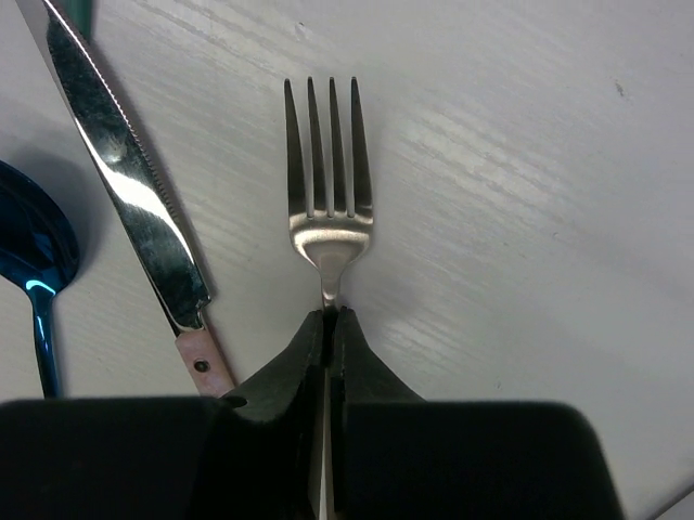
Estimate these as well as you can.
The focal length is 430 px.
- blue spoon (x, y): (x=33, y=255)
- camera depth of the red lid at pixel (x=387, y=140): not in the image
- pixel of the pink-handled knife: (x=130, y=184)
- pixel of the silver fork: (x=331, y=234)
